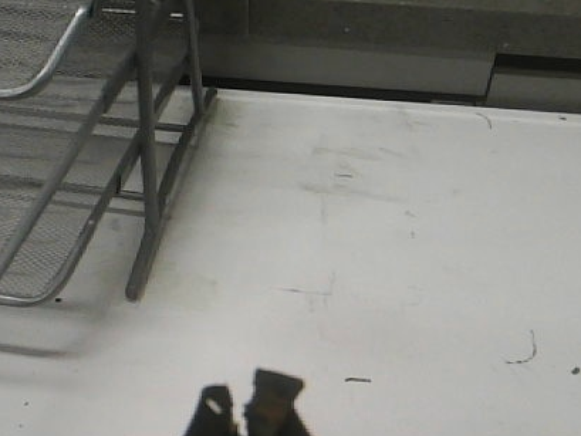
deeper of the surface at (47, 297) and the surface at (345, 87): the surface at (345, 87)
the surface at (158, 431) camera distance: 37.5 cm
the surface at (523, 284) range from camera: 48.7 cm
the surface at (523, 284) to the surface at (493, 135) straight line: 19.2 cm
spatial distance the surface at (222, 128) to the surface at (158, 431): 31.9 cm
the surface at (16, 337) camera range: 42.1 cm
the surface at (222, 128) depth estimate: 62.6 cm
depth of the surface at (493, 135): 63.7 cm
